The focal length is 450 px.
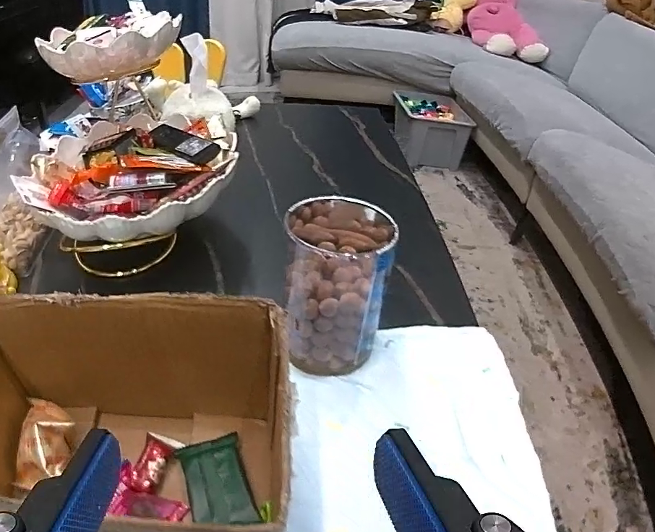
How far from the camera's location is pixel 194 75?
71.5cm

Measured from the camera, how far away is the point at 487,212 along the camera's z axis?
1.499 meters

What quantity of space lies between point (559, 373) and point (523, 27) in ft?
5.655

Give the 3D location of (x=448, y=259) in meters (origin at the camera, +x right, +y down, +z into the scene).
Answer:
(0.166, -0.011, 0.595)

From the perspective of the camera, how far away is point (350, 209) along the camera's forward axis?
1.368 ft

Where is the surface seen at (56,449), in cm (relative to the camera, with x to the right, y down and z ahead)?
(-20.8, 14.2, 27.8)

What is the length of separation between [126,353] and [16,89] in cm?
194.4

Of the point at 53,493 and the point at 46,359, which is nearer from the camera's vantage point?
the point at 53,493

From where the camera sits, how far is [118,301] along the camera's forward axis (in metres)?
0.268

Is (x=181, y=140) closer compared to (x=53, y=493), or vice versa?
(x=53, y=493)

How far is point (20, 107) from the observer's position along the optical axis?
5.285 feet

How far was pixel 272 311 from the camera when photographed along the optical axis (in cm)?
27.7

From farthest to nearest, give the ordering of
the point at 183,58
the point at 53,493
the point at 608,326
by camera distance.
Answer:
the point at 183,58 > the point at 608,326 > the point at 53,493

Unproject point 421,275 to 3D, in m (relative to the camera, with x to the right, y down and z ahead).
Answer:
(0.120, 0.011, 0.560)

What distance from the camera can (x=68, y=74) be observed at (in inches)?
17.86

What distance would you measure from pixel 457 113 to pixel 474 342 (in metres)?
1.440

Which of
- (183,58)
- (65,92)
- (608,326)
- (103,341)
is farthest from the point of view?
(65,92)

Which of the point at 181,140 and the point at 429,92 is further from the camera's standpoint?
the point at 429,92

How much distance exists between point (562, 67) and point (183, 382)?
2152 mm

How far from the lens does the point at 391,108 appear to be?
6.083ft

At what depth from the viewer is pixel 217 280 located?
0.516m

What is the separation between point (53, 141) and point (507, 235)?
1.312m

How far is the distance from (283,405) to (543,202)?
1170 millimetres
